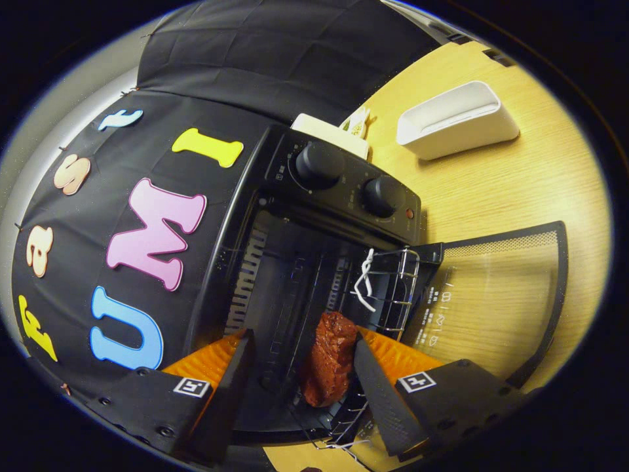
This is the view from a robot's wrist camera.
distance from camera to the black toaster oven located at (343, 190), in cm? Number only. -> 14.9
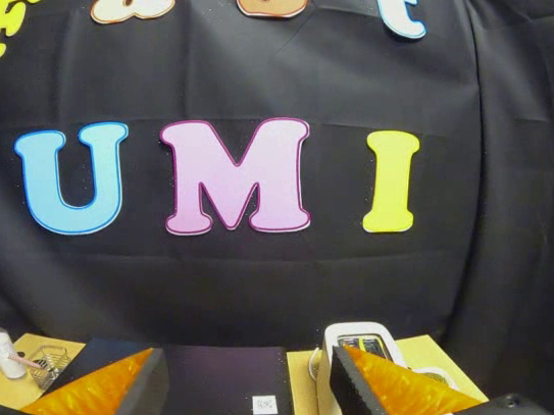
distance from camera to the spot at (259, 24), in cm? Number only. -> 75.8
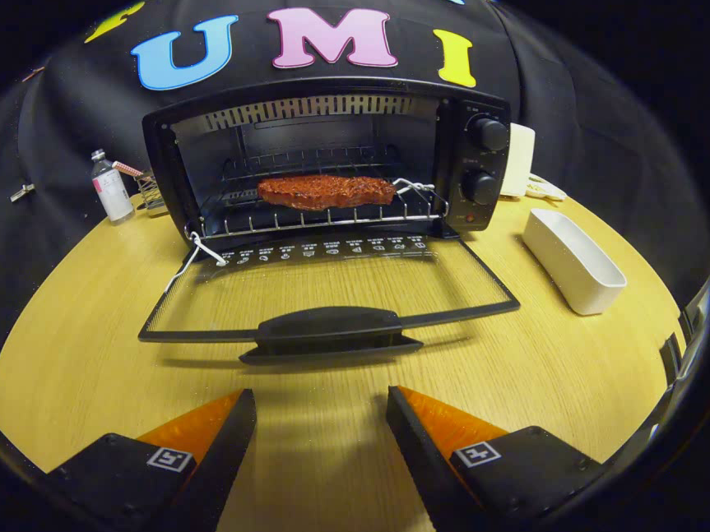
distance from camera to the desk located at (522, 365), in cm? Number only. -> 15.9
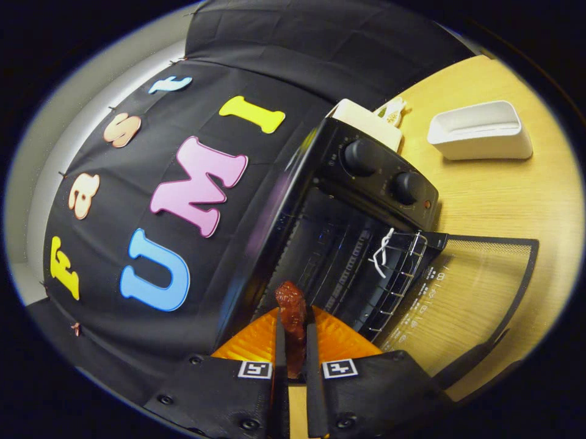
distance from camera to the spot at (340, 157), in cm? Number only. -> 16.3
